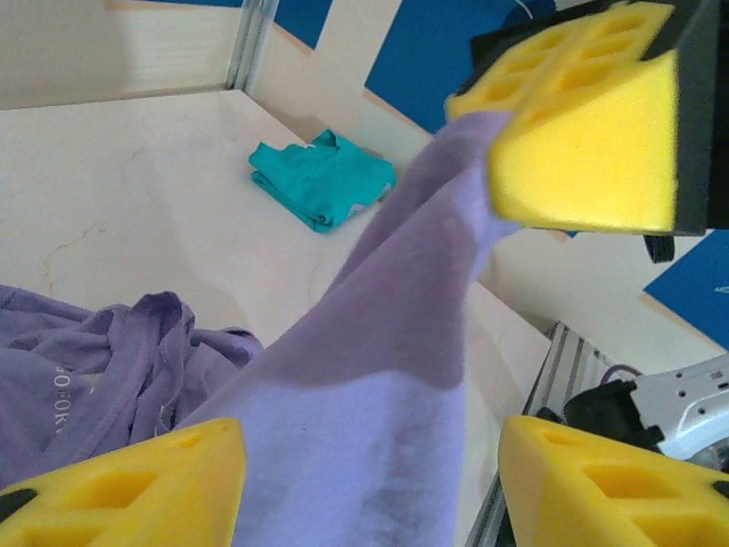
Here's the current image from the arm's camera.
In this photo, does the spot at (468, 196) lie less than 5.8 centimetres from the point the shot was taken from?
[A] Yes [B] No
B
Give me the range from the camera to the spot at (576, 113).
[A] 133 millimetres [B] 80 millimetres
B
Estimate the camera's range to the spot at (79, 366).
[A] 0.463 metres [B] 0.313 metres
B
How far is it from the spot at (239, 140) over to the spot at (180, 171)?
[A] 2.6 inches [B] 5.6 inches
B
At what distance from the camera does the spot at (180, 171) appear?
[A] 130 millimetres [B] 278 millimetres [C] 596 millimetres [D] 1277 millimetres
C
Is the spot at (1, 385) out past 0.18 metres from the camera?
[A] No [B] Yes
B
